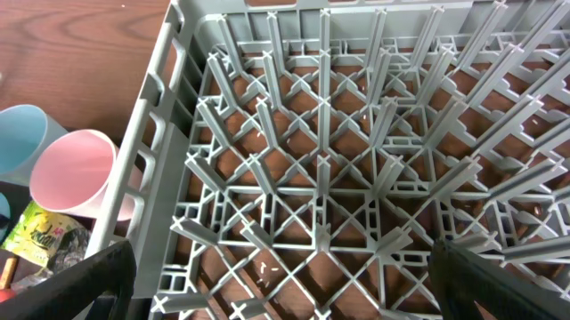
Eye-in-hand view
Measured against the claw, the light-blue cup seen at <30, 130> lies left.
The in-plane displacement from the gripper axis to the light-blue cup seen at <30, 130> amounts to 263 mm to the left and 26 mm down.
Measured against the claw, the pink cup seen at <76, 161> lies left.
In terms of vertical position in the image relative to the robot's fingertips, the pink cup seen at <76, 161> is further up.
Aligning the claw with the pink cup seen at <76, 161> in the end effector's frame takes 187 mm to the left and 39 mm down.
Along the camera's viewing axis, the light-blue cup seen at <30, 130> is 298 mm out.
